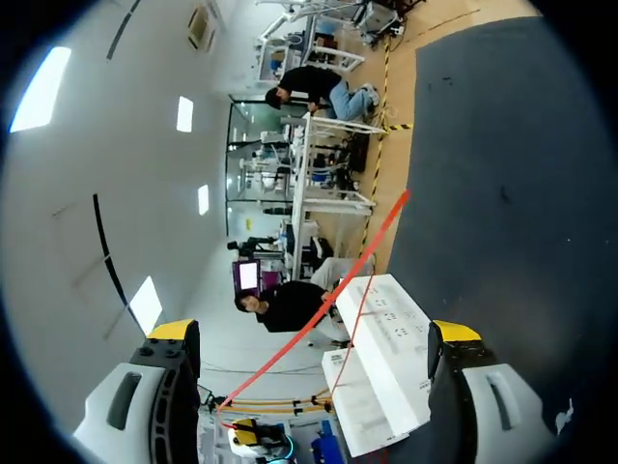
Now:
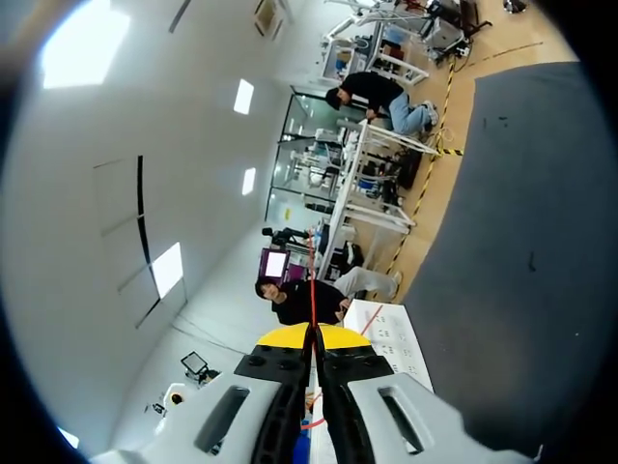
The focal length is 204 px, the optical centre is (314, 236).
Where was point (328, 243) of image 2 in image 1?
[295, 242]
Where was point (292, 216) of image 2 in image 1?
[252, 225]
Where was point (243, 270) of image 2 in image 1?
[219, 289]
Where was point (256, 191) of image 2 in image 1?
[212, 208]
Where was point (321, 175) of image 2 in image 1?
[272, 178]
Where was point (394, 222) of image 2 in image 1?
[355, 207]
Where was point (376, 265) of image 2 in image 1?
[346, 252]
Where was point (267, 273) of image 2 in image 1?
[243, 286]
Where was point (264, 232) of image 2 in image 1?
[229, 247]
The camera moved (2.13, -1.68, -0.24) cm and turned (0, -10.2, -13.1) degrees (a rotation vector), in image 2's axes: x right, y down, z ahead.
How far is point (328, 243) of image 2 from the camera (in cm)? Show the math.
In image 1: (295, 242)
Lens distortion: small
With the camera's turn undone = (295, 242) rotated by (0, 10.2, 13.1) degrees = (330, 242)
Shift in x = 330 − 328 = 2 px, too small to triangulate
Depth ≈ 193.9 cm
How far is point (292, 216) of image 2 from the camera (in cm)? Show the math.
In image 1: (252, 225)
Lens distortion: small
With the camera's turn undone = (252, 225) rotated by (0, 10.2, 13.1) degrees = (294, 216)
Shift in x = 294 − 292 = 2 px, too small to triangulate
Depth ≈ 550.8 cm
